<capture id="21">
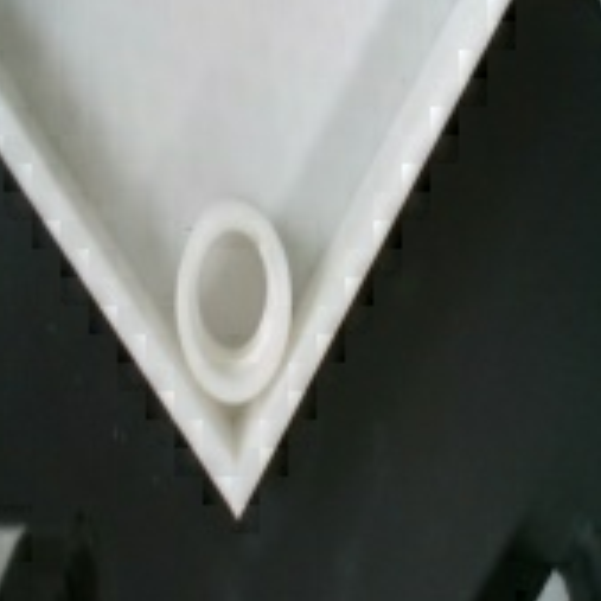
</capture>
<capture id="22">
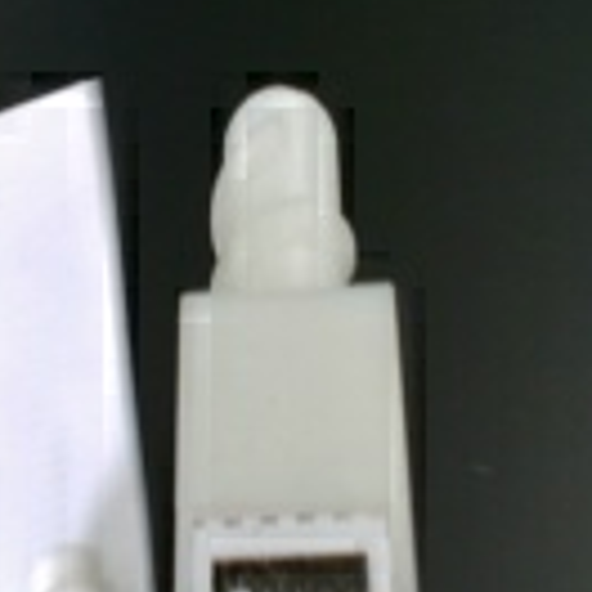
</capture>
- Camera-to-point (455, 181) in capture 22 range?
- around 23.7 cm
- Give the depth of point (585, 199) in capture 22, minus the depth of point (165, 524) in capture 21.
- 4.8 cm
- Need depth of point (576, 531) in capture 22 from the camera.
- around 20.0 cm
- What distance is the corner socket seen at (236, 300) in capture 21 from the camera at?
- around 18.3 cm
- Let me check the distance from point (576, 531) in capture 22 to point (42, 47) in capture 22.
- around 20.2 cm
